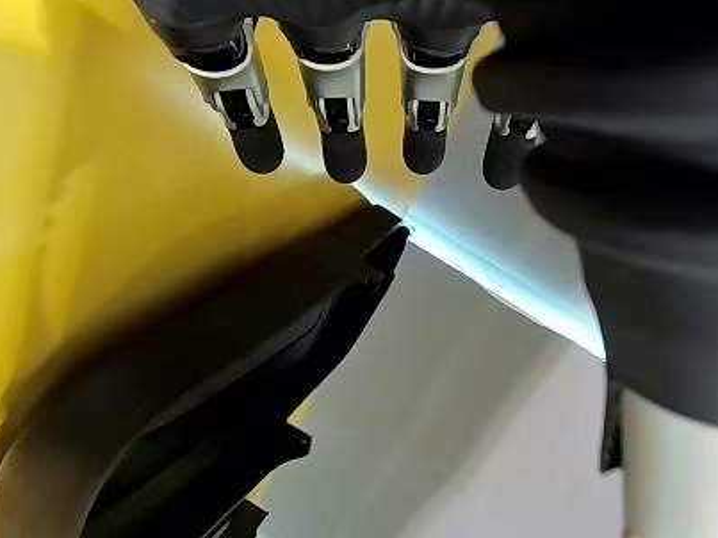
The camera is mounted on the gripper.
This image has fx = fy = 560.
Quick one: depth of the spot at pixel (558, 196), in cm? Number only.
6.3
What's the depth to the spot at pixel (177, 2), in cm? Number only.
9.0
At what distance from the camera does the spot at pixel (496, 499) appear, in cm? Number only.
81.6
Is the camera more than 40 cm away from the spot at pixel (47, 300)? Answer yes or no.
No.
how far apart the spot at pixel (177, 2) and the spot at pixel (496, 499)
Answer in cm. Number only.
85.4
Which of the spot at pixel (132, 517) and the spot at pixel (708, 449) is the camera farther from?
spot at pixel (132, 517)
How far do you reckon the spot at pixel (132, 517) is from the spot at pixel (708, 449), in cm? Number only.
37.1
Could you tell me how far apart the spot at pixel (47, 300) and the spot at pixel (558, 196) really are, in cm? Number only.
17.2
